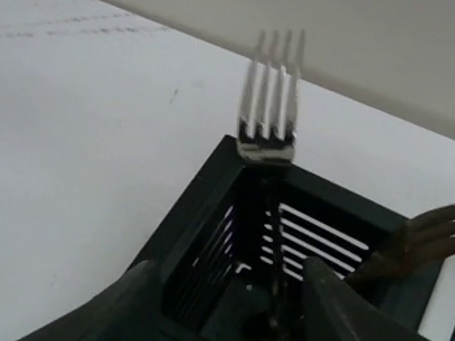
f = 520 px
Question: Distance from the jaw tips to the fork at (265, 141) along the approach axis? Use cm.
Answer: 7.8

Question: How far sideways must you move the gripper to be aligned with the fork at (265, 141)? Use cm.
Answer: right 1.2

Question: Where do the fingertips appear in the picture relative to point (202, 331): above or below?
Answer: above

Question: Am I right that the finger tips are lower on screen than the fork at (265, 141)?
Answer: yes

